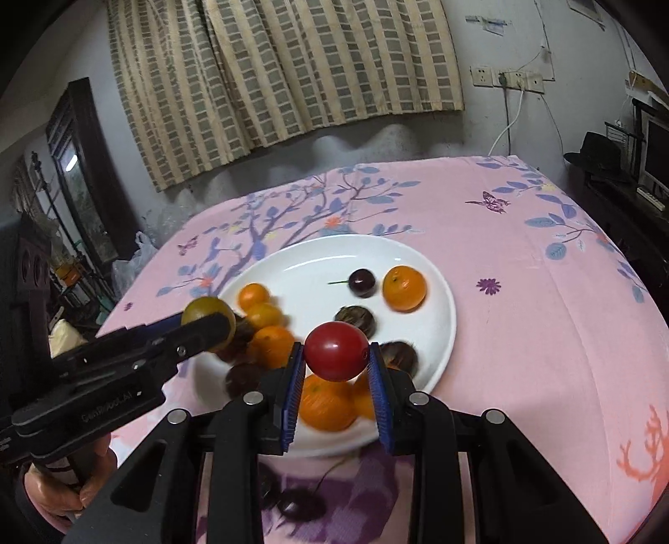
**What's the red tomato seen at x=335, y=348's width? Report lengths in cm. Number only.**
3.0

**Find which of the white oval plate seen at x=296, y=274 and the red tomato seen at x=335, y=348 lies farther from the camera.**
white oval plate

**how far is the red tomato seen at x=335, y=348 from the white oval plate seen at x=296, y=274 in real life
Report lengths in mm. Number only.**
221

